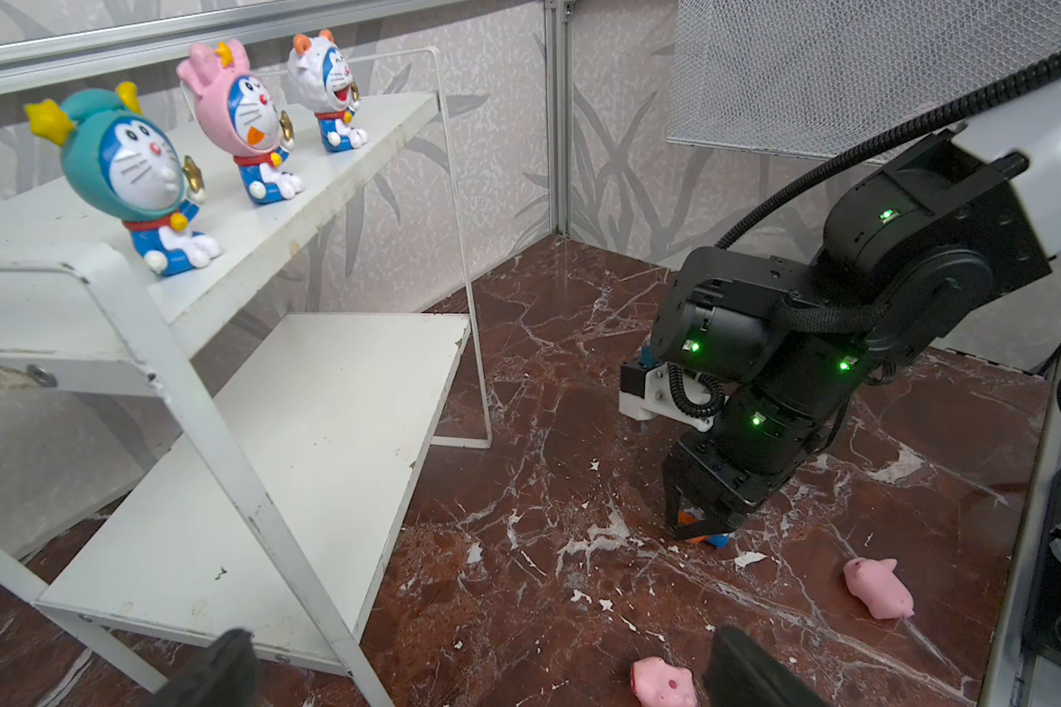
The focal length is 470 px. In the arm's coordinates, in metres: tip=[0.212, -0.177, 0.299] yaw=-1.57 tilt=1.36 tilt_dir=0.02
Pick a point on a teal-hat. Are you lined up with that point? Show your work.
Teal-hat: at (137, 177)
Going straight down, the gripper lands: below the picture
Error right in the picture ~ -0.087 m
Error up in the picture ~ 0.096 m
Picture right, in the arm's axes = (cos(yaw), sin(yaw)) = (cos(-1.57), sin(-1.57)) = (0.001, -1.000)
Picture up, in the arm's axes = (-sin(yaw), cos(yaw)) = (1.000, 0.001)
Move = error right * picture right + error up * picture up = -0.087 * (0.001, -1.000) + 0.096 * (1.000, 0.001) = (0.096, 0.087) m
Target = tip + move = (0.212, -0.177) + (0.096, 0.087) = (0.308, -0.090) m
Length of the move = sqrt(0.096**2 + 0.087**2) = 0.130 m
Lined up (within 0.02 m)? 0.130 >= 0.02, so no
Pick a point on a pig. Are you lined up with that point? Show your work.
Pig: at (663, 686)
Going straight down, the gripper lands: below the picture
Error right in the picture ~ 0.097 m
Error up in the picture ~ 0.086 m
Picture right, in the arm's axes = (cos(yaw), sin(yaw)) = (cos(-1.57), sin(-1.57)) = (0.001, -1.000)
Picture up, in the arm's axes = (-sin(yaw), cos(yaw)) = (1.000, 0.001)
Move = error right * picture right + error up * picture up = 0.097 * (0.001, -1.000) + 0.086 * (1.000, 0.001) = (0.086, -0.097) m
Target = tip + move = (0.212, -0.177) + (0.086, -0.097) = (0.298, -0.274) m
Length of the move = sqrt(0.086**2 + (-0.097)**2) = 0.130 m
Lined up (within 0.02 m)? 0.130 >= 0.02, so no
